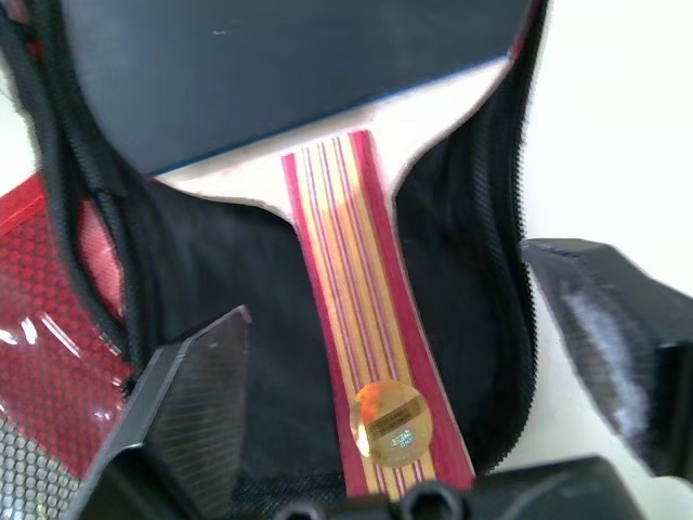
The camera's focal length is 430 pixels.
### What's the range from the camera to pixel (414, 139) (millimetres)?
122 millimetres.

### Find out if pixel (397, 88) is farther than 190 millimetres from the camera
(yes/no)
No.

### Is pixel (443, 194) out past 200 millimetres from the camera? (yes/no)
No.

### Distance between pixel (235, 91) and pixel (117, 320) please
Measure in millimetres.
79 millimetres.

### What is the depth value of pixel (119, 26) (millimetres)?
131 millimetres.

### Give me the depth of pixel (217, 27). Measure in millimetres.
129 millimetres.

### Depth of pixel (117, 320) from the viewer (millimetres)?
132 millimetres.

### Calculate the distance from pixel (443, 194) to pixel (119, 26). Measure in millimetres.
113 millimetres.

